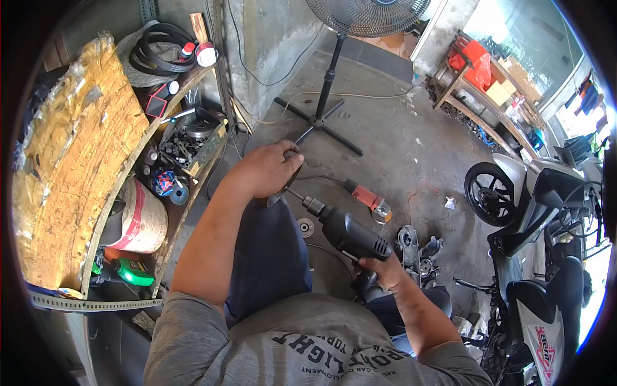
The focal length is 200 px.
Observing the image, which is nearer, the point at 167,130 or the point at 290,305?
the point at 290,305

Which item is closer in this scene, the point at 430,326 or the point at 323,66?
the point at 430,326

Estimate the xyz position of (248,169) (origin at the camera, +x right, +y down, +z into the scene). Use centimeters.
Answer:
(-9.7, -3.6, 27.6)

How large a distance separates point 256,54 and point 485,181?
182.3 cm

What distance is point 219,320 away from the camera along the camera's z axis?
218 mm

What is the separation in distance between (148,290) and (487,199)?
1.796m

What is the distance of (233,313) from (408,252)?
765 mm

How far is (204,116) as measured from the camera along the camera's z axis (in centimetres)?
76.2

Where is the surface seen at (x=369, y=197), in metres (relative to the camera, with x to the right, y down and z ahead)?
(0.247, 0.017, 0.885)

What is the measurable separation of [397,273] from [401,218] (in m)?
0.651

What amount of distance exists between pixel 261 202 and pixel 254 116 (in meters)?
0.708

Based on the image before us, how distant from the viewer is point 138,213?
0.442 meters

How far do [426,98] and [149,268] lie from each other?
2.324 meters

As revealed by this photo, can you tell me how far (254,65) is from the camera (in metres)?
0.678

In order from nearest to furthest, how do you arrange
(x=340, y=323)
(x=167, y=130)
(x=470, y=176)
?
(x=340, y=323), (x=167, y=130), (x=470, y=176)

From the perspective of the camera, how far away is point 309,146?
3.314 feet

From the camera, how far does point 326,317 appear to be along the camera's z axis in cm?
28.9

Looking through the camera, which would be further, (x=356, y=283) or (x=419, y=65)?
(x=419, y=65)

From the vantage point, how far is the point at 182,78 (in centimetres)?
44.2

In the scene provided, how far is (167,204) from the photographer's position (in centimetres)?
68.3

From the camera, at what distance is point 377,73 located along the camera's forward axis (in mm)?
1447

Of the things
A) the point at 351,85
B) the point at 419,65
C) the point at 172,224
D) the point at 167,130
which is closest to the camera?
the point at 167,130

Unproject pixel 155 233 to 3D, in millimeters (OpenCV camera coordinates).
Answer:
(-610, 153, 562)
